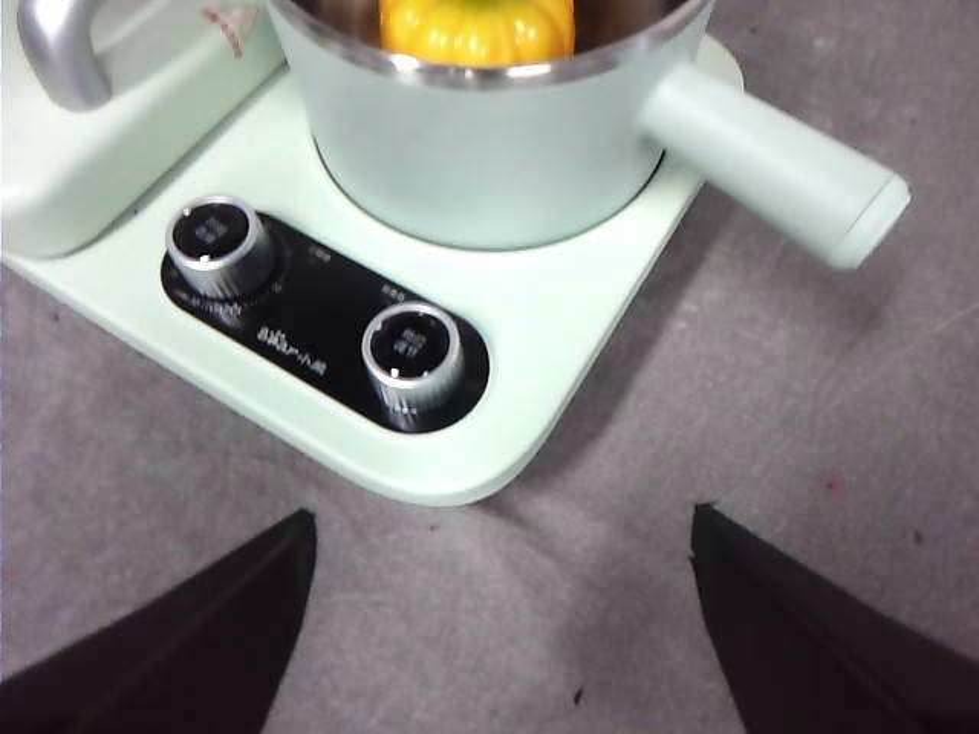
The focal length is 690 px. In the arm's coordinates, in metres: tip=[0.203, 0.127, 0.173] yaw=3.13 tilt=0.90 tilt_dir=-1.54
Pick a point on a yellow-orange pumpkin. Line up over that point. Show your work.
Yellow-orange pumpkin: pixel (478, 28)
Where the gripper would land: (523, 655)
Error right in the picture ≈ -0.012 m
Error up in the picture ≈ 0.200 m
Picture right, in the arm's axes = (cos(yaw), sin(yaw)) = (cos(3.13), sin(3.13)) = (-1.000, 0.012)
Picture up, in the arm's axes = (-sin(yaw), cos(yaw)) = (-0.012, -1.000)
Move = error right * picture right + error up * picture up = -0.012 * (-1.000, 0.012) + 0.200 * (-0.012, -1.000) = (0.010, -0.200) m
Target = tip + move = (0.203, 0.127) + (0.010, -0.200) = (0.213, -0.073) m
Length of the move = sqrt(0.010^2 + (-0.200)^2) = 0.200 m
Lined up before moving (within 0.02 m)? 0.200 >= 0.02, so no
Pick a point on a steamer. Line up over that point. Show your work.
Steamer: pixel (505, 153)
Where the gripper would land: (523, 655)
Error right in the picture ≈ -0.003 m
Error up in the picture ≈ 0.134 m
Picture right, in the arm's axes = (cos(yaw), sin(yaw)) = (cos(3.13), sin(3.13)) = (-1.000, 0.012)
Picture up, in the arm's axes = (-sin(yaw), cos(yaw)) = (-0.012, -1.000)
Move = error right * picture right + error up * picture up = -0.003 * (-1.000, 0.012) + 0.134 * (-0.012, -1.000) = (0.001, -0.134) m
Target = tip + move = (0.203, 0.127) + (0.001, -0.134) = (0.204, -0.007) m
Length of the move = sqrt(0.001^2 + (-0.134)^2) = 0.134 m
Lined up before moving (within 0.02 m)? 0.134 >= 0.02, so no
